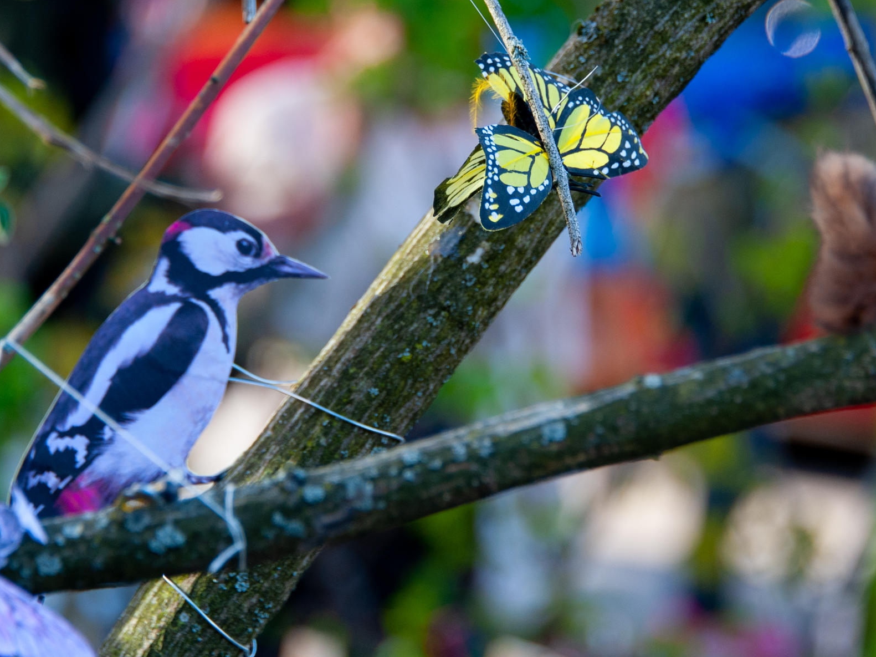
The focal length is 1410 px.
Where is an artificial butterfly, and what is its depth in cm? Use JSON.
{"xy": [526, 153], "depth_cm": 52.9}
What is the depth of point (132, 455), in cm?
52.6
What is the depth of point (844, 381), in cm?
45.2
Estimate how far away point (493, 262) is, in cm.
59.0
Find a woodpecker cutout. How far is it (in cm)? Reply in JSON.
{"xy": [149, 371], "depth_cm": 52.6}
